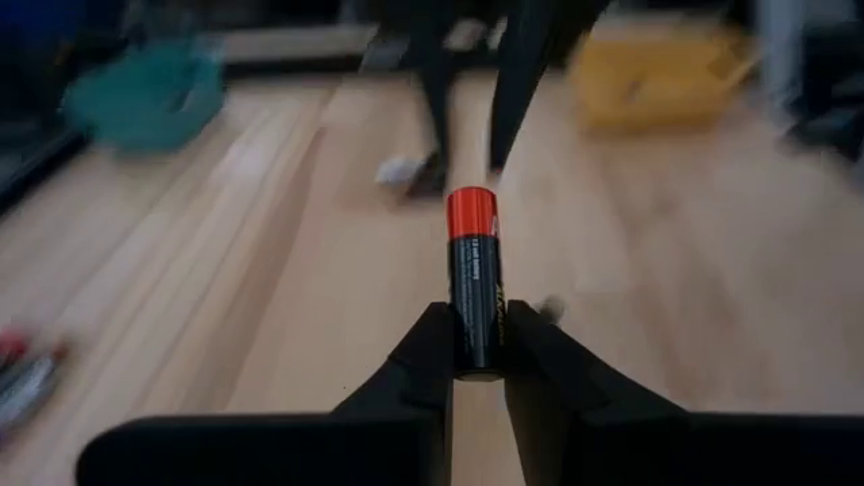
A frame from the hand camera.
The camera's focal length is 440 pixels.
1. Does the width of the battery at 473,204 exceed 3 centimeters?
no
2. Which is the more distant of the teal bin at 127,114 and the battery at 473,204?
the teal bin
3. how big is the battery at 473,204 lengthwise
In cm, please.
approx. 4.9 centimeters
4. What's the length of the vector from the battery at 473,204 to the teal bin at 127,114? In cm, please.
approx. 43.7 centimeters
